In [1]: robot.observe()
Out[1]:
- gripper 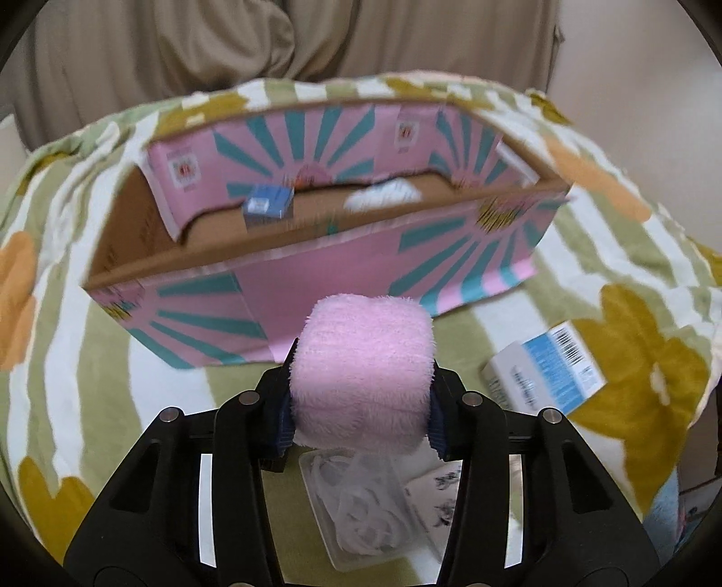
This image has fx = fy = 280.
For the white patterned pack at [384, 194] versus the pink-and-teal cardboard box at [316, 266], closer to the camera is the pink-and-teal cardboard box.
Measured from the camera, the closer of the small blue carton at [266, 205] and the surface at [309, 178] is the small blue carton at [266, 205].
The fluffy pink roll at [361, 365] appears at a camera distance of 9 cm.
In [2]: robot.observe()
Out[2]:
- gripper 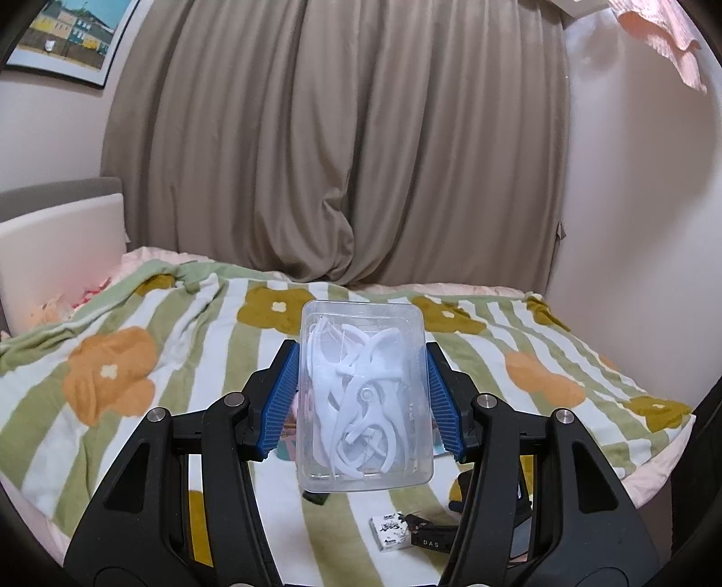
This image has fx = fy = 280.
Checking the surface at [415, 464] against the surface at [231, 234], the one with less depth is the surface at [415, 464].
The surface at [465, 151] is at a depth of 107 cm.
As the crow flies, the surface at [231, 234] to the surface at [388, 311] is 106 cm.
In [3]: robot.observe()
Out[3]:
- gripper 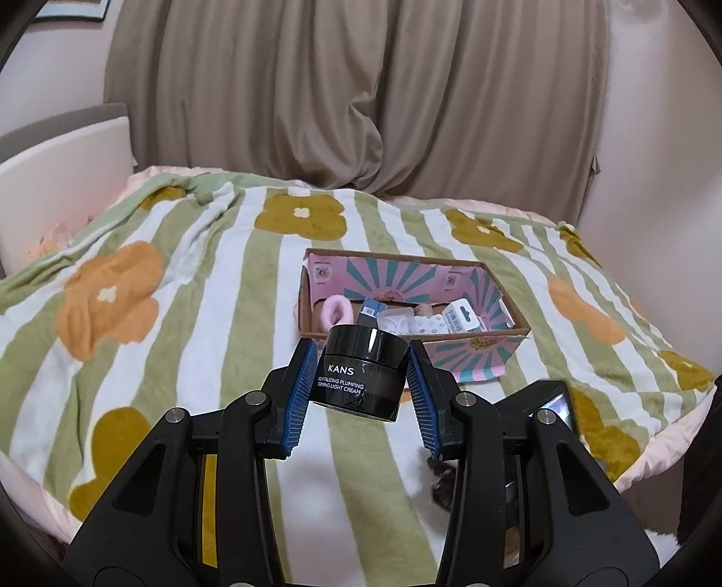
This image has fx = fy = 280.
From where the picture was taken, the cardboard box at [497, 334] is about 33 cm away.
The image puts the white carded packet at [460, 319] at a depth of 40 cm.
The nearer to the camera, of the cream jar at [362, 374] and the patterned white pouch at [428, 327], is the cream jar.
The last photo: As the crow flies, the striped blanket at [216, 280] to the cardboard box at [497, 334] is 48 cm.
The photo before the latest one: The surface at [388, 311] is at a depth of 12 cm.
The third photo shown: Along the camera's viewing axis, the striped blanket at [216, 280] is 48 cm out.
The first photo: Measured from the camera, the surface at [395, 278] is 15 cm away.
